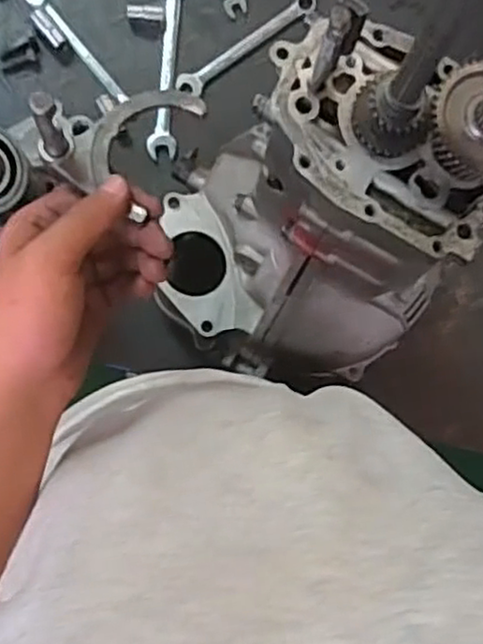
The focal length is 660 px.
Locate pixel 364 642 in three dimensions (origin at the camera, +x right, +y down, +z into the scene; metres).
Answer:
(0.040, 0.105, 0.200)

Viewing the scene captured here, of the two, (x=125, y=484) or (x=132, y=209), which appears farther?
(x=132, y=209)

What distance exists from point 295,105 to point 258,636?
38.2 cm

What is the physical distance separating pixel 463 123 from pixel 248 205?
9.03 inches

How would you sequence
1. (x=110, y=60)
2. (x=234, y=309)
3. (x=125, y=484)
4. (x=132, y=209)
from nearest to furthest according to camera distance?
1. (x=125, y=484)
2. (x=132, y=209)
3. (x=234, y=309)
4. (x=110, y=60)

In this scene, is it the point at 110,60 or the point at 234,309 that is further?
the point at 110,60

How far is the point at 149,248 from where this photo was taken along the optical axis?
374 millimetres

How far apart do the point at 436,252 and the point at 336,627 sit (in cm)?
33.0

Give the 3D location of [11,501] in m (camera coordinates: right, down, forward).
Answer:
(-0.122, 0.097, 0.347)

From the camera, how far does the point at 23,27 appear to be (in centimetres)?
79.0

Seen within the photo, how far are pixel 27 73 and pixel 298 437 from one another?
60.6 cm

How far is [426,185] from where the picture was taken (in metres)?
0.489

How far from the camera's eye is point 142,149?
78.2 centimetres

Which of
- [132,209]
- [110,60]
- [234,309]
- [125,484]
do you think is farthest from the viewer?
[110,60]

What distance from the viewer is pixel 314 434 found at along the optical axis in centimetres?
34.2

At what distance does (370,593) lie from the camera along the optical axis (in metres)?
0.223

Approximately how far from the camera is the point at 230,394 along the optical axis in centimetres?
41.5

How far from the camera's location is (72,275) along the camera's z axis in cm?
34.7

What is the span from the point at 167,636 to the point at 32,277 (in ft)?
0.658

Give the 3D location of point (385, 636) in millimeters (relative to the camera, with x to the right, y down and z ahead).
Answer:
(48, 104, 202)

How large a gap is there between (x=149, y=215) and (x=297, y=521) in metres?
0.191

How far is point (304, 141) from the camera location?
0.490 m
